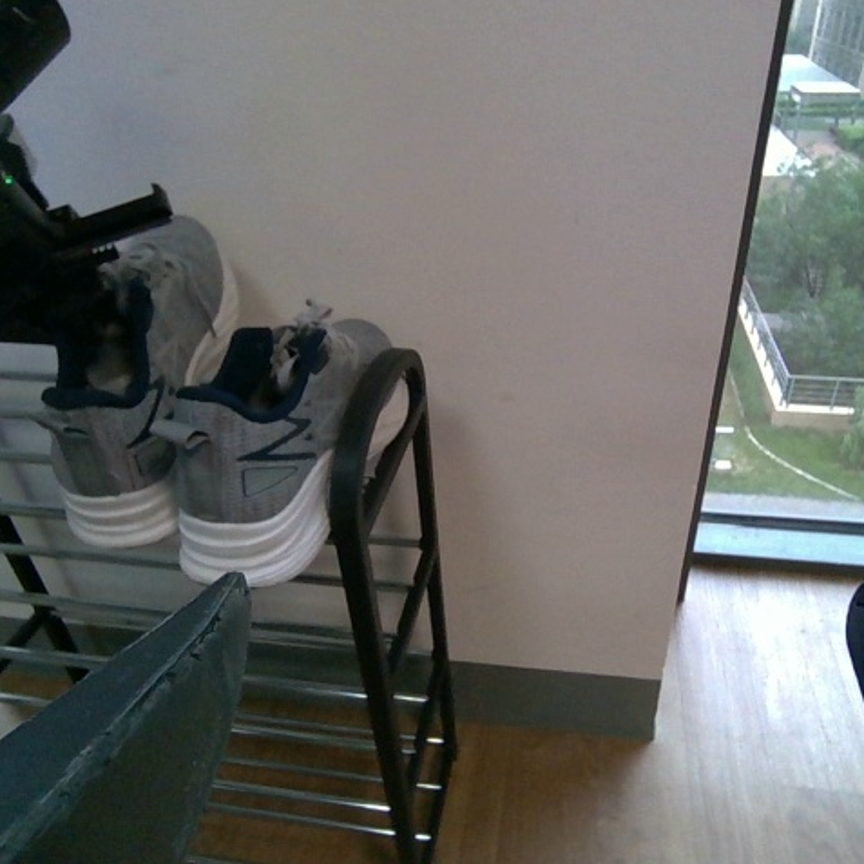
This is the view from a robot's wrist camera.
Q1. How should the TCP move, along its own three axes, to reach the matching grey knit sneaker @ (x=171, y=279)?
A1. Left: 19.7 cm, down: 6.1 cm, forward: 33.5 cm

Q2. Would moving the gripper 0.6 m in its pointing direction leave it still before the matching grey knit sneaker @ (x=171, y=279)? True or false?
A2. False

